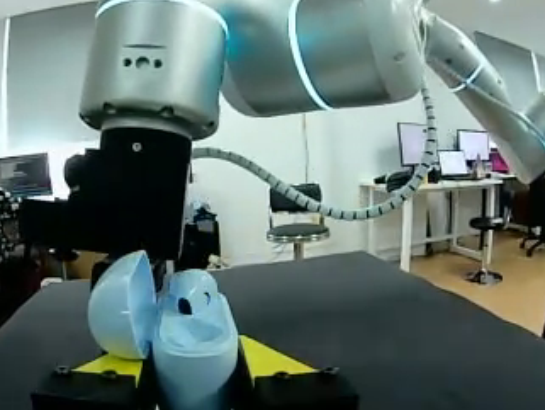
Need depth of the spot at (x=119, y=177) from the camera.
[a] 31.0 cm [b] 19.3 cm [c] 49.8 cm [d] 12.1 cm
Answer: [b] 19.3 cm
Tell me the distance between the camera and the spot at (x=376, y=187).
[a] 968.0 cm [b] 514.5 cm [c] 273.4 cm
Answer: [c] 273.4 cm
Say how far the open blue earbud case at (x=191, y=332) is from the spot at (x=365, y=247).
[a] 156.5 cm [b] 303.6 cm
Answer: [b] 303.6 cm
The open blue earbud case at (x=191, y=332) — depth?
[a] 30.1 cm [b] 10.0 cm [c] 17.4 cm
Answer: [b] 10.0 cm
Distance, the spot at (x=376, y=187) to the spot at (x=53, y=341)?
[a] 262.0 cm [b] 705.9 cm [c] 430.1 cm
Answer: [a] 262.0 cm
How far off is the spot at (x=294, y=273) from whoever took this picture?
[a] 66.6 cm [b] 41.6 cm
Answer: [a] 66.6 cm
How far off is the spot at (x=365, y=247) from whoever took this picture?
[a] 181.3 cm [b] 300.1 cm
Answer: [b] 300.1 cm
If you measured straight from the spot at (x=472, y=366) to the spot at (x=201, y=67) with a ruler, what would you get?
[a] 37.4 cm [b] 69.9 cm
Answer: [a] 37.4 cm
